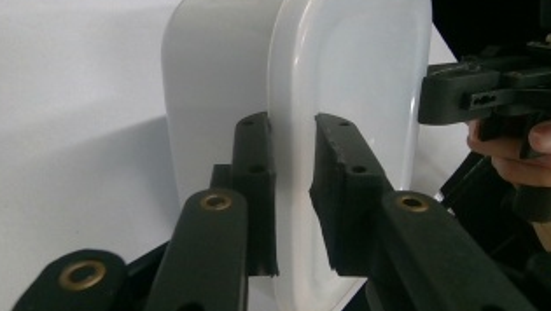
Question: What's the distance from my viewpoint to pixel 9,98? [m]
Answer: 0.146 m

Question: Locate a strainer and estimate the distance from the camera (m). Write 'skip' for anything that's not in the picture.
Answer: skip

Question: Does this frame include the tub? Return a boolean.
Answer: true

